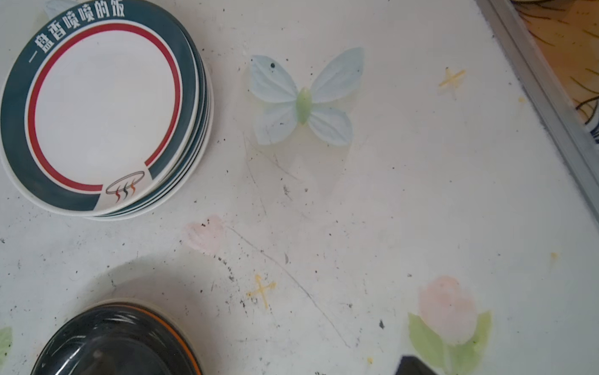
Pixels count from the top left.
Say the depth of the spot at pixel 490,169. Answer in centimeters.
25.4
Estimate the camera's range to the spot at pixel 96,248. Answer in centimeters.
23.4
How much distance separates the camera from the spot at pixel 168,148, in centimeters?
21.5
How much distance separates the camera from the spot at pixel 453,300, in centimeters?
23.2
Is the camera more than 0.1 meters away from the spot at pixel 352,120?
Yes.
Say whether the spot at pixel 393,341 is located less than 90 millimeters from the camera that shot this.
No.
